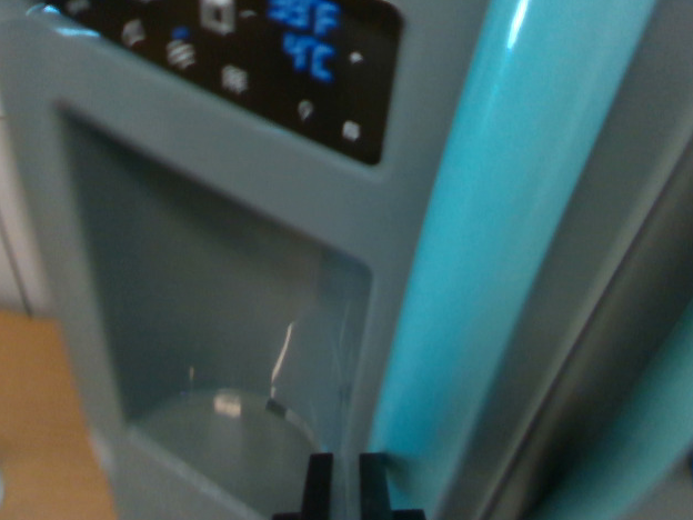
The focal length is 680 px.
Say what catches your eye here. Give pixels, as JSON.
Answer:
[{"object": "fridge door", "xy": [212, 295]}]

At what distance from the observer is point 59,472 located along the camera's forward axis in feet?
1.619

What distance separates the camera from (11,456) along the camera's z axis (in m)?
0.497

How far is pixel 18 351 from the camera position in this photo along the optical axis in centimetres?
56.1

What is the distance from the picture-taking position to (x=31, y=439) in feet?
1.667

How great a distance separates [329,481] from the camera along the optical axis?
0.134 m

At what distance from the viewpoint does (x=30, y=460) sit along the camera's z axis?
49.7cm

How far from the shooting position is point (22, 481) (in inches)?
19.08
